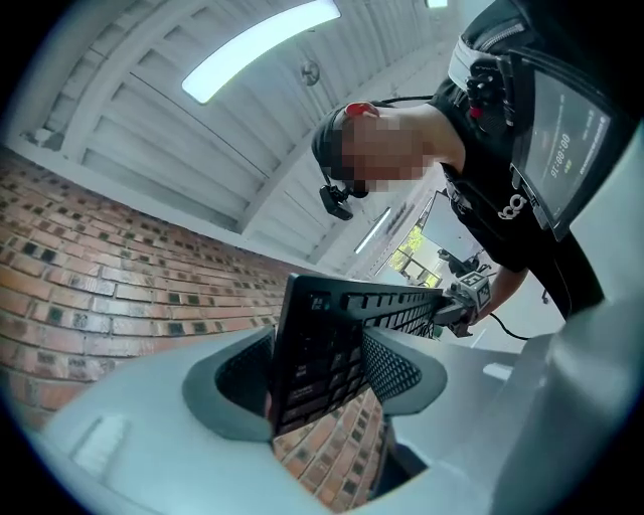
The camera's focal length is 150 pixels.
Which one is closer to the lens, the keyboard at <327, 346> or the spot at pixel <406, 211>, in this image?
Answer:
keyboard at <327, 346>
Hey, which is nearer the camera, the spot at pixel <313, 114> or the spot at pixel <259, 312>?
Answer:
spot at pixel <259, 312>
Okay, the spot at pixel <186, 256> versus the spot at pixel <442, 216>: which one's closer to the camera?
Answer:
spot at pixel <186, 256>
Depth estimate for the spot at pixel <405, 263>, please. [cm] No need to be exact. Leave out the unit.
Answer:
551
Camera-to-spot at pixel <269, 127> range (cm)? No need to be exact. Leave out the unit.
Answer:
107
What's the spatial distance between the spot at pixel <313, 114> and the keyboard at <327, 346> (cm)? No need to be exact. Leave out the unit.
Answer:
187
